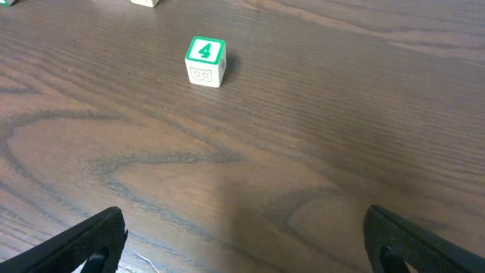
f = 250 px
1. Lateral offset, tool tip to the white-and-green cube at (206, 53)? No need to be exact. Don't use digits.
three centimetres to the left
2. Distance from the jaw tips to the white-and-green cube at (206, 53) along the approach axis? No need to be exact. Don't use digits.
fifteen centimetres
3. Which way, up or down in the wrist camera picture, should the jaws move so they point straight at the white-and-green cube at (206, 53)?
up
